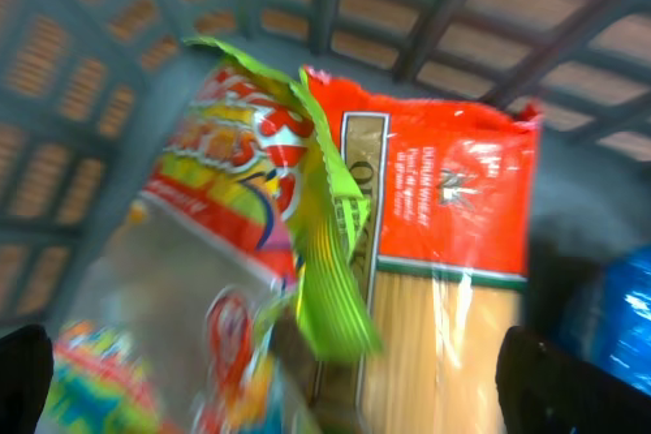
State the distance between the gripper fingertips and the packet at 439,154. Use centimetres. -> 9.2 centimetres
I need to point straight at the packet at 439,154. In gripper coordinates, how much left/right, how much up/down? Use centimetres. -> right by 5.9 centimetres and up by 2.3 centimetres
